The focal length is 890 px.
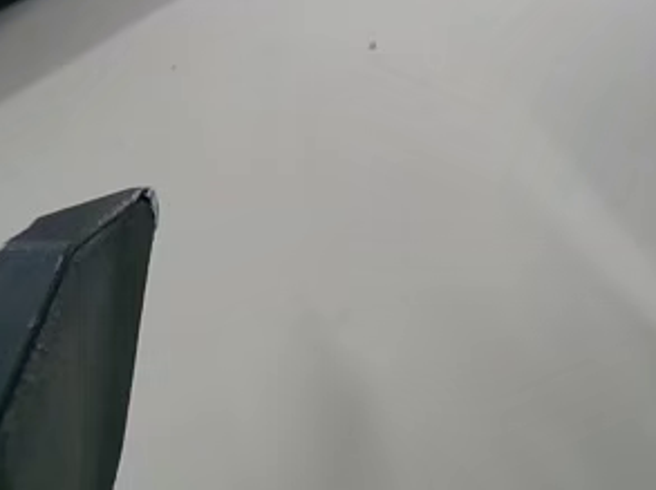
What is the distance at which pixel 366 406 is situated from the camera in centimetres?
18.2

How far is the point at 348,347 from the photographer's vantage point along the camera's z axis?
19.3cm

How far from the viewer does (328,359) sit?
19.3cm

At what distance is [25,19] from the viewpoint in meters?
0.355

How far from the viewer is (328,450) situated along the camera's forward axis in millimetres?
177
